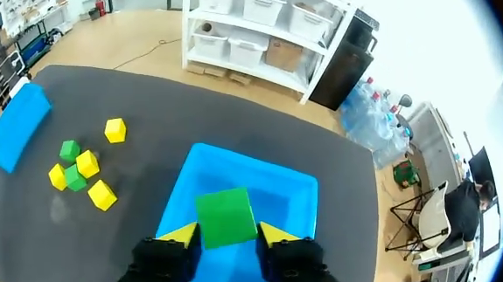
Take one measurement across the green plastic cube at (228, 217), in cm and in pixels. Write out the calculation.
Physical size ≈ 3.5 cm
Edges: (199, 224), (252, 212)
Apparent size = sqrt((252 - 199)^2 + (224 - 212)^2) = 54 px
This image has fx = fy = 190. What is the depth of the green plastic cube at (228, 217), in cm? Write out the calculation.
Depth = focal length * physical size / apparent size = 190 * 3.5 / 54 = 12.3 cm
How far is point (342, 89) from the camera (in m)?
1.33
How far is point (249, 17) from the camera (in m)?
1.02
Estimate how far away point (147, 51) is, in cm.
158.2
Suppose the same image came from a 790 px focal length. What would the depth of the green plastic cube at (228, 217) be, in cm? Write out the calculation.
Depth = focal length * physical size / apparent size = 790 * 3.5 / 54 = 51.2 cm
